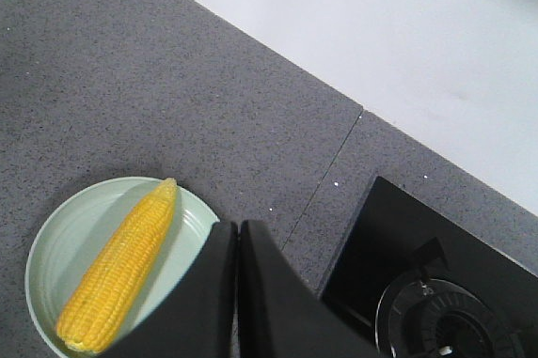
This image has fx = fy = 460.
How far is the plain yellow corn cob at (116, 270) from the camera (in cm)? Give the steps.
True span ≈ 17.6 cm
Edge pixels: (75, 349), (164, 179)
Apparent span = sqrt((164 - 75)^2 + (349 - 179)^2) = 192 px
Distance from the camera = focal length * true span / apparent span = 460 * 17.6 / 192 = 42.2 cm
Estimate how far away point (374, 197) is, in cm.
60.4
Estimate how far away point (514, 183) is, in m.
0.648
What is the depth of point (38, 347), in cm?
40.4
